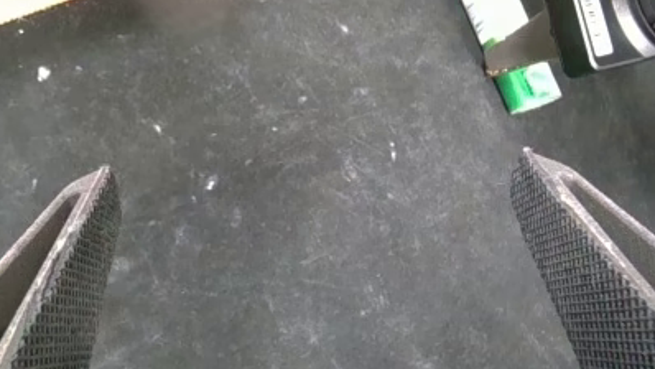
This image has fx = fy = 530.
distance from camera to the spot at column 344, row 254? 26.0 cm.
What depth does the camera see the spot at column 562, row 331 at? 29.6 cm.
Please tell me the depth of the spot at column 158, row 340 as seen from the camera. 21.5 cm.
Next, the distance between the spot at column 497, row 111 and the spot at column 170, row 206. 20.0 cm.
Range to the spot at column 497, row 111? 32.4 cm.
